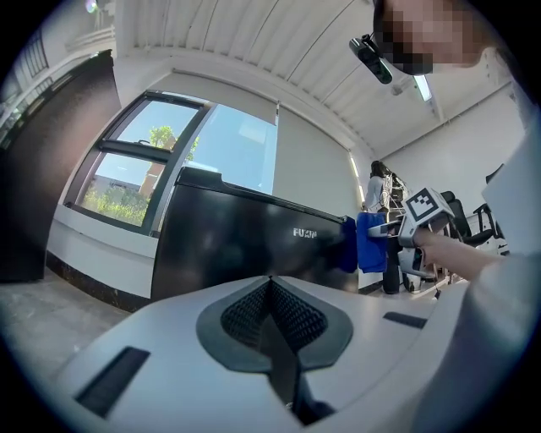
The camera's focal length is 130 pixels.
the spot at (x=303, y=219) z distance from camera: 21.1 cm
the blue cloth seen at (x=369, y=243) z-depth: 26.0 cm
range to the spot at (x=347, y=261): 24.8 cm
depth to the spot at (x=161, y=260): 11.6 cm
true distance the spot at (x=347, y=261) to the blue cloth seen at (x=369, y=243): 8.2 cm
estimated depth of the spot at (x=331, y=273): 21.6 cm
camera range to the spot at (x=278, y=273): 16.9 cm
